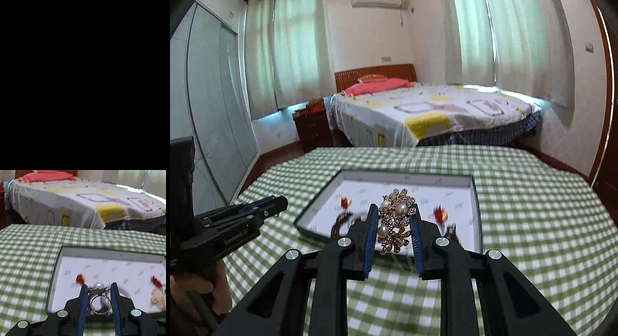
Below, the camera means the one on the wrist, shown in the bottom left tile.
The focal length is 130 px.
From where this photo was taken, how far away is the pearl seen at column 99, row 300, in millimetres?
Roughly 263 mm from the viewpoint.

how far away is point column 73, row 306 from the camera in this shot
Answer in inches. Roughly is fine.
It's about 4 in away.

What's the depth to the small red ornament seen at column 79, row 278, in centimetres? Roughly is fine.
That's 30 cm.

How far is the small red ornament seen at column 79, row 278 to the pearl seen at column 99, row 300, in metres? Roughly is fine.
Around 0.07 m, point to point.

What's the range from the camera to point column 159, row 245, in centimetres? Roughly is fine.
It's about 55 cm away.

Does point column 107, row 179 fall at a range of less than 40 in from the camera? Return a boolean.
false

